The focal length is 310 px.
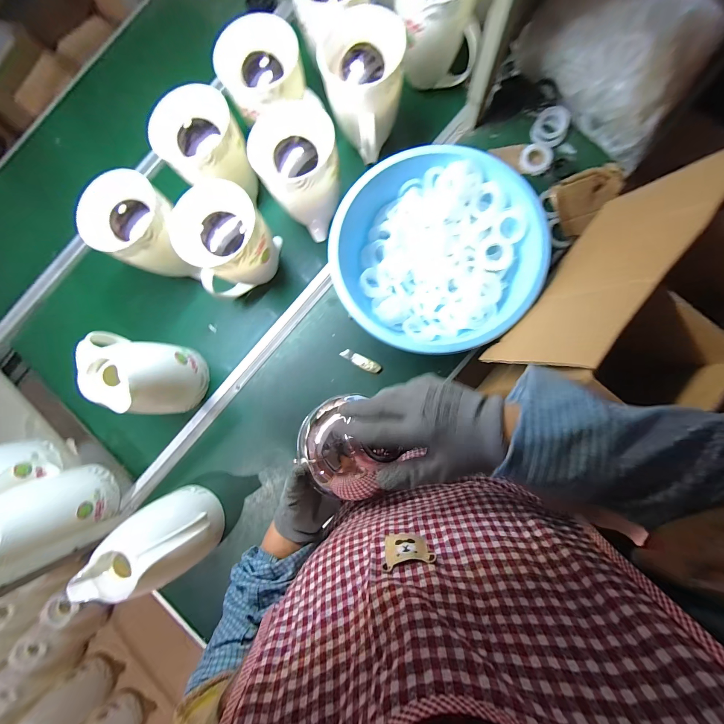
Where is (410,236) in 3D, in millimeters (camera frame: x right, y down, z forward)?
(96, -251, 612)

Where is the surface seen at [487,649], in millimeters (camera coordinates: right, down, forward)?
(77, 176, 186)

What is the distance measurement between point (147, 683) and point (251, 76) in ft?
6.130

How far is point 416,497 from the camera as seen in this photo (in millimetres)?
360

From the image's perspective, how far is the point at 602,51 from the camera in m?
0.568

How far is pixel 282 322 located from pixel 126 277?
1.272ft

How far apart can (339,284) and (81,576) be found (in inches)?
24.52

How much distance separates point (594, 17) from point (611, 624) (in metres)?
0.913

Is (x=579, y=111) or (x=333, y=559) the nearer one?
(x=333, y=559)

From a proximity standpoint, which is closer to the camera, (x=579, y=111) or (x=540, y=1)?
(x=540, y=1)

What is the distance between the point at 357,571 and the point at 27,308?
3.174 ft

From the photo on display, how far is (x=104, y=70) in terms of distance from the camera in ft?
2.722

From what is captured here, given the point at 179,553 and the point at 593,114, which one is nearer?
the point at 179,553

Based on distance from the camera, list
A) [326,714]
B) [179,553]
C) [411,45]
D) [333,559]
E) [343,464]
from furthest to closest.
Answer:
[411,45]
[179,553]
[343,464]
[333,559]
[326,714]

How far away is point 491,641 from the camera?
7.52 inches

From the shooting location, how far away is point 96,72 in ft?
2.696

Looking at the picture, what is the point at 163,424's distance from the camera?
0.758 meters

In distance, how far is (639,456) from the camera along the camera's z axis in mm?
229

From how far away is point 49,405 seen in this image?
0.823 metres

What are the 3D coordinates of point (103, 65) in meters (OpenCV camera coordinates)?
(-0.699, -0.804, 0.826)

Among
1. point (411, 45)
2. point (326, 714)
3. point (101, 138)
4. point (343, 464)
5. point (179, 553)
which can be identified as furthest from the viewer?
point (101, 138)

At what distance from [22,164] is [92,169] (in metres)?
0.151

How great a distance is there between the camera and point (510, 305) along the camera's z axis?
0.546m
